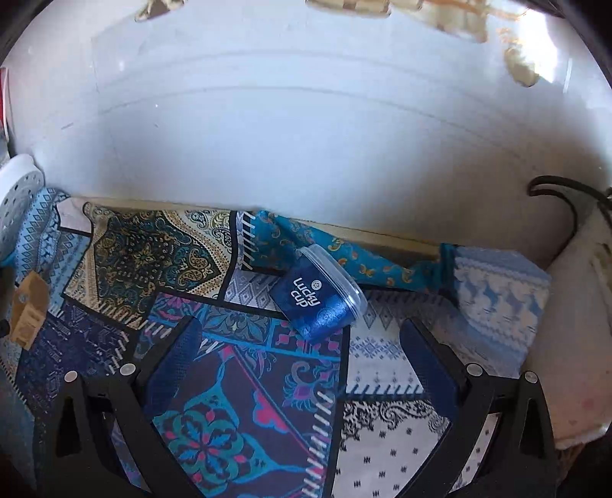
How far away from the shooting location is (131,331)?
0.213m

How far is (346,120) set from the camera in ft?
0.616

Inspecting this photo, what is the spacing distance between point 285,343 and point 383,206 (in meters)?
0.182

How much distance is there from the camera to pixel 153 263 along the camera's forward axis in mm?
275

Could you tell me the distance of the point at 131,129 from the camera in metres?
0.211

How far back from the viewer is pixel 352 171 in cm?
22.6

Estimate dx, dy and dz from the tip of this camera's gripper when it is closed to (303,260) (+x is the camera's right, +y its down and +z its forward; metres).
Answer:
(0.003, -0.030, 0.093)

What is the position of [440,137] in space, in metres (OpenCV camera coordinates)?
(0.136, -0.110, 0.176)

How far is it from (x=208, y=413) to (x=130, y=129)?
1.101 feet

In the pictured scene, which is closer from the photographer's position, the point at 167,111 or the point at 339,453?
the point at 339,453

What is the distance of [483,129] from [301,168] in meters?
0.198

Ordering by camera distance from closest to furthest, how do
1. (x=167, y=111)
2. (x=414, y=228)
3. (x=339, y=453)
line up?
(x=339, y=453) → (x=167, y=111) → (x=414, y=228)

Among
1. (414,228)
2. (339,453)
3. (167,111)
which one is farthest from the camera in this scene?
(414,228)

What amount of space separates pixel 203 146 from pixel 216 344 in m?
0.213

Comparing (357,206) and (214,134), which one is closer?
(214,134)

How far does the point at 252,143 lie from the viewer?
21.9 cm

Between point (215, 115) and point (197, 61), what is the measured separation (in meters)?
0.064

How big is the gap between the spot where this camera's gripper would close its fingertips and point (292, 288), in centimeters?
9.2

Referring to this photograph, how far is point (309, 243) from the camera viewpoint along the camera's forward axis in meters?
0.259

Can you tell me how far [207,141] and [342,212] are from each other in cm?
17.1

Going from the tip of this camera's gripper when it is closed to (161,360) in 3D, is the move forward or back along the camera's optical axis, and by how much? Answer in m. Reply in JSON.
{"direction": "back", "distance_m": 0.057}

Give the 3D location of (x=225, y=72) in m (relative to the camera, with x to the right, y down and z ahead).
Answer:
(-0.069, -0.168, 0.164)

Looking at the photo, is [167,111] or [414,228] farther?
[414,228]

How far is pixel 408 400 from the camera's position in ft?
0.630

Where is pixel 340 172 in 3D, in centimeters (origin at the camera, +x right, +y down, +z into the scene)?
(4.3, -8.2, 22.9)

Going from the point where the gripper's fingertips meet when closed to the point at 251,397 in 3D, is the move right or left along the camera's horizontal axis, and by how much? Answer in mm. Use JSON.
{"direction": "left", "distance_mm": 46}

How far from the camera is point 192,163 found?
9.61 inches
